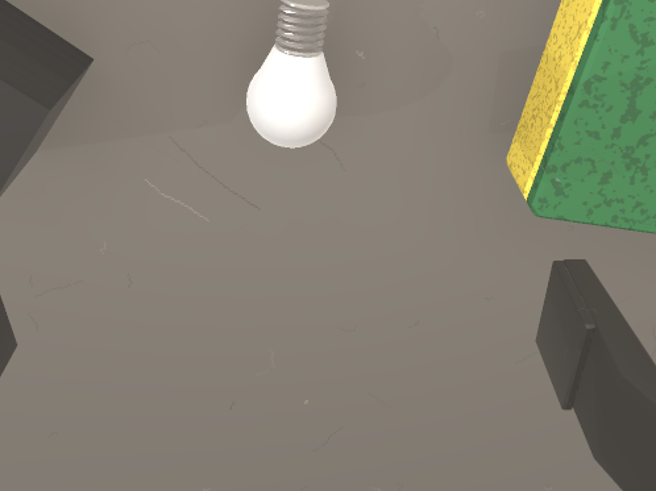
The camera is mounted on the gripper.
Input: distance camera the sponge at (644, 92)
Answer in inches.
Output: roughly 5.9 inches
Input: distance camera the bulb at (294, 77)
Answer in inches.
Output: roughly 6.2 inches
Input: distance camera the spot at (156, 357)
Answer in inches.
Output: roughly 9.2 inches
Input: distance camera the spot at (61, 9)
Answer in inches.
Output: roughly 6.5 inches
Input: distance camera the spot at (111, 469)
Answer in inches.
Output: roughly 10.5 inches
